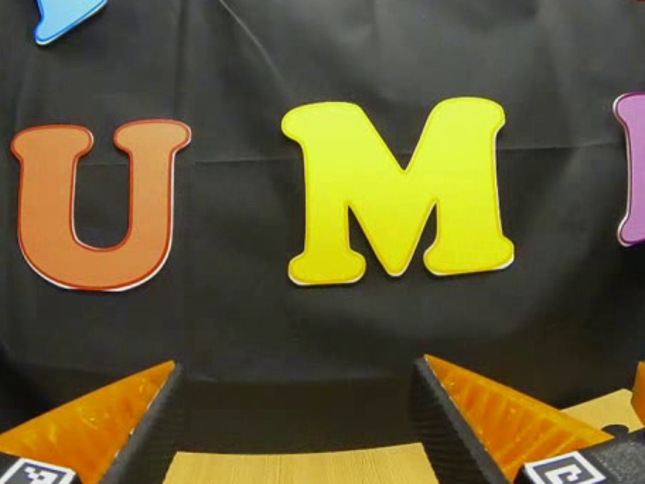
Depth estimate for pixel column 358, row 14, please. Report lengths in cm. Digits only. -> 59.0
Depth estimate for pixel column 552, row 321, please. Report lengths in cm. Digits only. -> 67.5
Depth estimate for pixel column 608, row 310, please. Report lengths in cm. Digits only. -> 68.6
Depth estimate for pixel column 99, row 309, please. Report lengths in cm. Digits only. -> 59.8
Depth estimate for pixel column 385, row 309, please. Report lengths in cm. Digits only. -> 63.7
